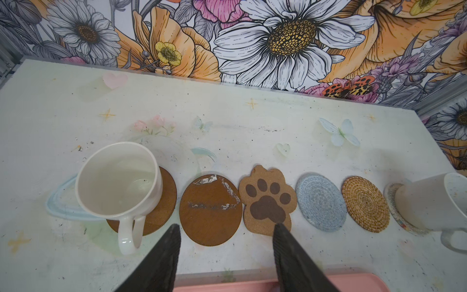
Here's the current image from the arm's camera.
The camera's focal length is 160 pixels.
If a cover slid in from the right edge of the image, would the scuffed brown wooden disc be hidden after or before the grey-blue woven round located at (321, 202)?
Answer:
after
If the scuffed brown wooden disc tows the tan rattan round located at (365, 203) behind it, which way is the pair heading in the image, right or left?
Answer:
left
